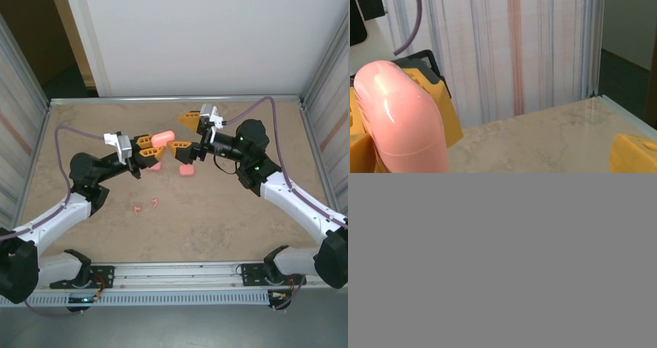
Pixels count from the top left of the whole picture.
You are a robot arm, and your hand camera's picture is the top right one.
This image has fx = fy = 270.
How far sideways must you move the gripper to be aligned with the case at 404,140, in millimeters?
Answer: Probably 26 mm left.
